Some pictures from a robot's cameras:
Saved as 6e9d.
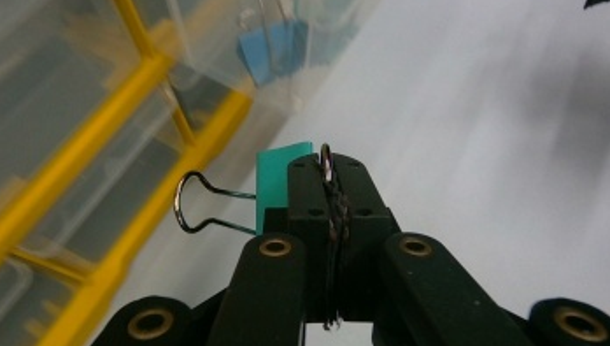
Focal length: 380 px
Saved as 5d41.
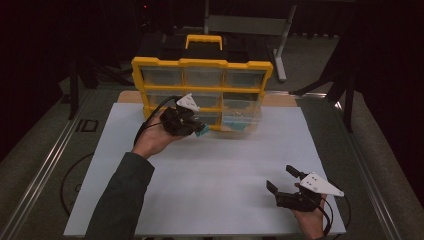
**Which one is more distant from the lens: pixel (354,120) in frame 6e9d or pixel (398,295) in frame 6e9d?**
pixel (354,120) in frame 6e9d

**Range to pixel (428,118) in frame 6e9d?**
0.341 m

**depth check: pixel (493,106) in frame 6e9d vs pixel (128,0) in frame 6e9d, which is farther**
pixel (493,106) in frame 6e9d

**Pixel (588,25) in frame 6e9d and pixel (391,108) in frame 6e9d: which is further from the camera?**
pixel (588,25) in frame 6e9d

